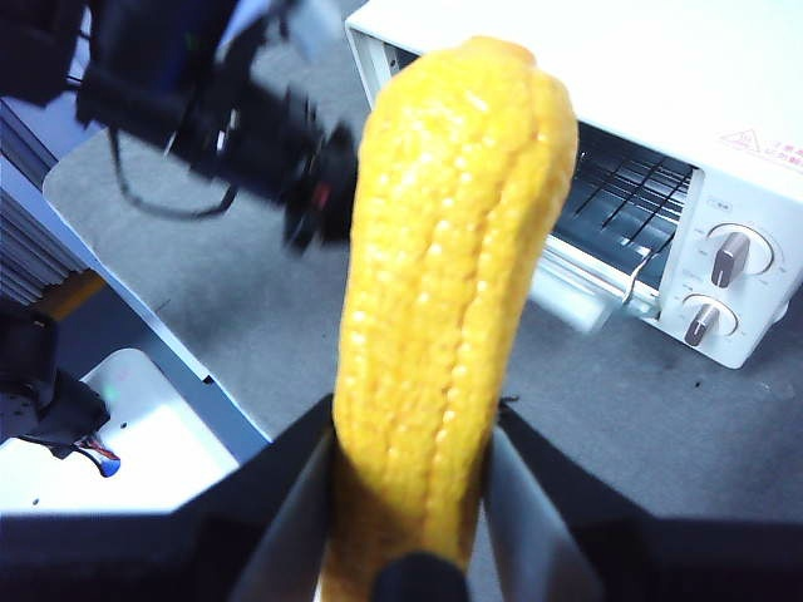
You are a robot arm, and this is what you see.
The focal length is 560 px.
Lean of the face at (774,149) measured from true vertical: 89°
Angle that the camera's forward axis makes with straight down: 34°
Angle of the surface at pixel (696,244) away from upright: 1°
